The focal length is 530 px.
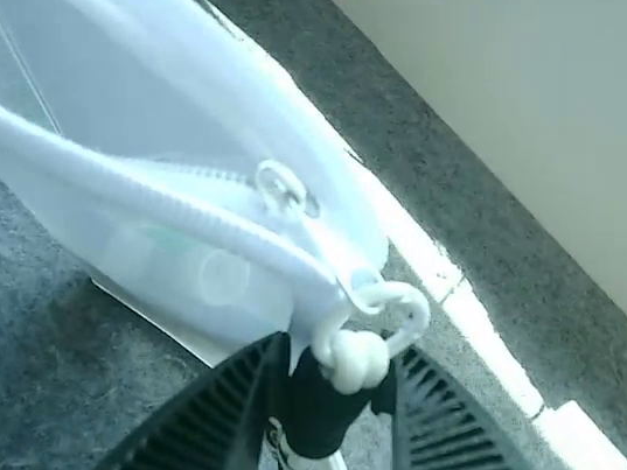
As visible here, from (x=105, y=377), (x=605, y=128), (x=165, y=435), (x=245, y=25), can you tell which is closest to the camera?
(x=165, y=435)

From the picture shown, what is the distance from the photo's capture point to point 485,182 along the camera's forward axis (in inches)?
17.57

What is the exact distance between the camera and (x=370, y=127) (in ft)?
1.410

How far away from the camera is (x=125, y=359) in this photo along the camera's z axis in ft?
0.871

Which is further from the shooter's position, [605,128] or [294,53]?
[294,53]

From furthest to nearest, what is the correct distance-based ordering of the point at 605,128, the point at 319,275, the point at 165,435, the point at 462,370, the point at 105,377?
the point at 605,128
the point at 462,370
the point at 105,377
the point at 319,275
the point at 165,435

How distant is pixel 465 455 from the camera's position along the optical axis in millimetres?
85

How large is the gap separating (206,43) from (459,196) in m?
0.336

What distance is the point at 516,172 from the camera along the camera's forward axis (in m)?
0.442

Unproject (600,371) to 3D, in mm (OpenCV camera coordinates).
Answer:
(211, 100, 380)

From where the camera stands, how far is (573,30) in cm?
36.6

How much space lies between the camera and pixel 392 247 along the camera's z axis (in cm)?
37.0

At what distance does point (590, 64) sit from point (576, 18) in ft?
0.109

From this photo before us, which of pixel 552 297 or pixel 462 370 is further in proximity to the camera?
pixel 552 297

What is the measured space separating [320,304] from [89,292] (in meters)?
0.203

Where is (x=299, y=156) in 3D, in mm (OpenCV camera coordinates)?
(-3, -18, 123)

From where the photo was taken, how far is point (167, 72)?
127 mm

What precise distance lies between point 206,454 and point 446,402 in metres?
0.045

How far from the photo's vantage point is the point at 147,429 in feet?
0.292

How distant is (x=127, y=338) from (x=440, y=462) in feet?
0.724

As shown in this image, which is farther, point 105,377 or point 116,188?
point 105,377

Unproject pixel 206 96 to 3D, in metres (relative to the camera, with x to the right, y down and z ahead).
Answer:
(-0.025, -0.033, 0.127)

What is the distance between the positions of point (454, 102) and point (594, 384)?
0.826 ft
